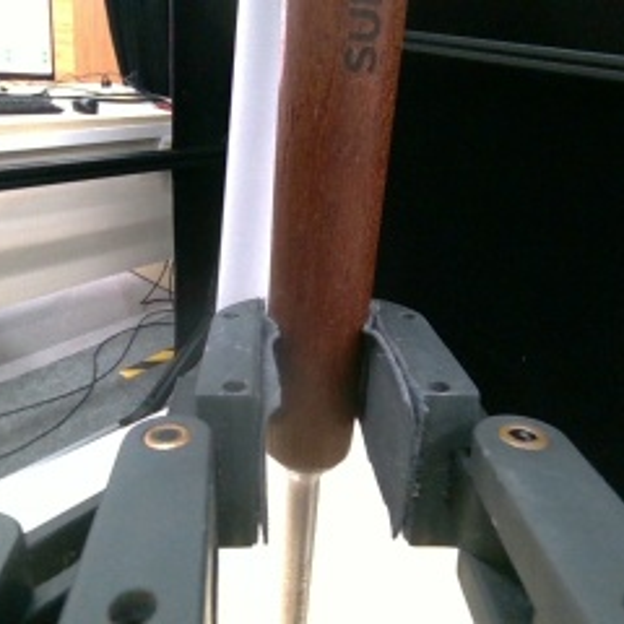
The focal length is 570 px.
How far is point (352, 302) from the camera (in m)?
0.094
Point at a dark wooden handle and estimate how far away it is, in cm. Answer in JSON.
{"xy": [347, 32], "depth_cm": 8.0}
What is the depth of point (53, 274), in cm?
166.5
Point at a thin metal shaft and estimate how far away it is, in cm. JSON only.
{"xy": [302, 482], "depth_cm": 11.0}
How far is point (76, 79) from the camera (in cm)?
210.6
